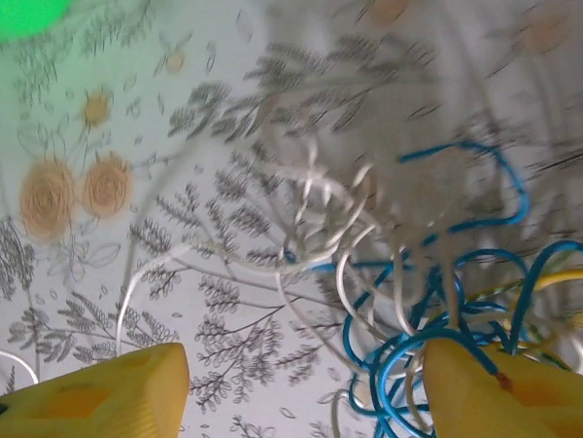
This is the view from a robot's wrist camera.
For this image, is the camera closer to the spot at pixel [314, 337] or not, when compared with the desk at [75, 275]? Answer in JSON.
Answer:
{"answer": true}
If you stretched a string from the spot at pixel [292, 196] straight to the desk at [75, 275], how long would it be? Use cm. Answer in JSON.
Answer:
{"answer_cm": 11.7}
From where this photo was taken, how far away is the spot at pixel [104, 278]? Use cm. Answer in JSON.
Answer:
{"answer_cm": 17.3}
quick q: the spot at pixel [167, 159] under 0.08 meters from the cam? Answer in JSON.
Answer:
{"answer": false}
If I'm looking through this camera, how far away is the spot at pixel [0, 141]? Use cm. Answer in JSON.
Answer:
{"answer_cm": 20.8}
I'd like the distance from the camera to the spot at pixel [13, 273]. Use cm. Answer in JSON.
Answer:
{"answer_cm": 20.0}
